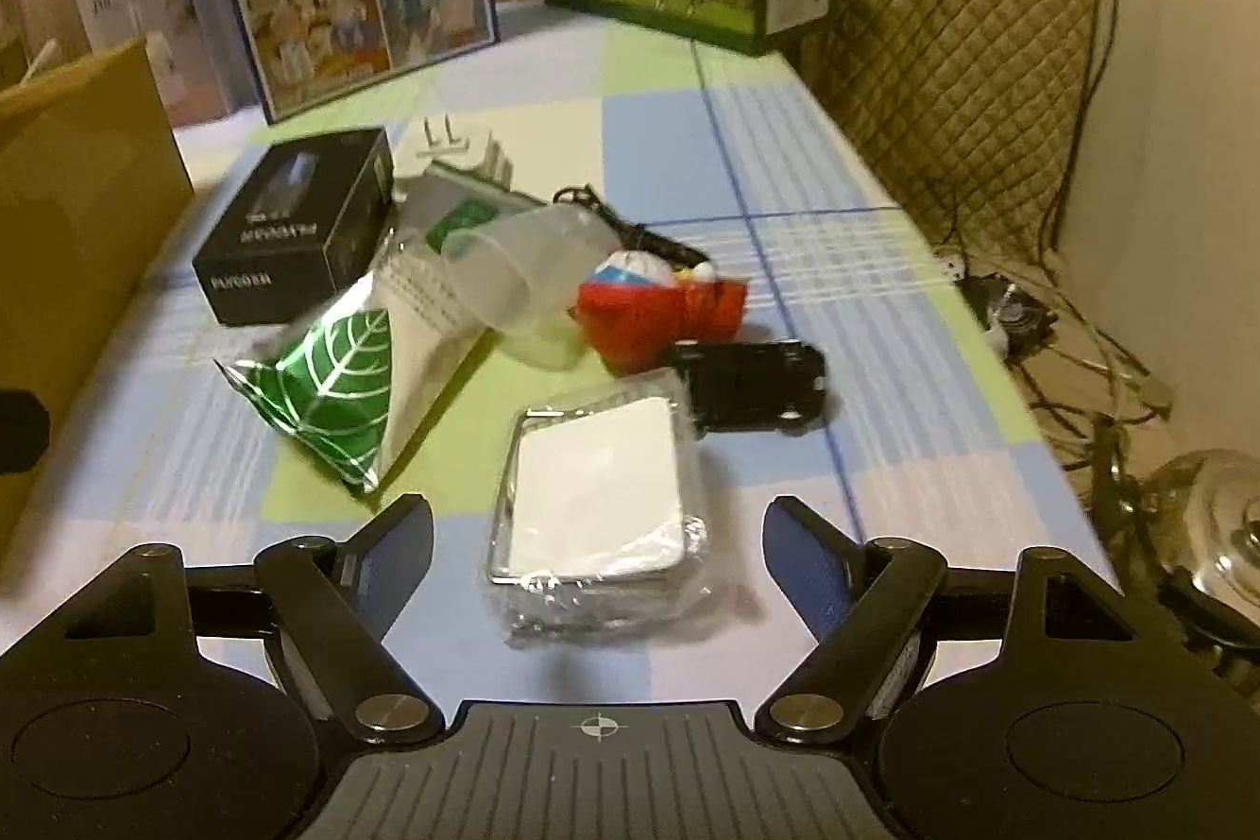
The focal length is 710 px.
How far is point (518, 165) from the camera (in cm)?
43.6
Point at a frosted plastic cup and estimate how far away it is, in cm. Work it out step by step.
Location: (518, 271)
Edges: (521, 214), (549, 317)
Size in the image = sqrt((549 - 521)^2 + (317 - 214)^2) = 107 px
Actual size: about 4.9 cm
Depth = focal length * actual size / size in the image = 710 * 4.9 / 107 = 32.5 cm
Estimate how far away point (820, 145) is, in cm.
43.2
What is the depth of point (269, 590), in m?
0.080
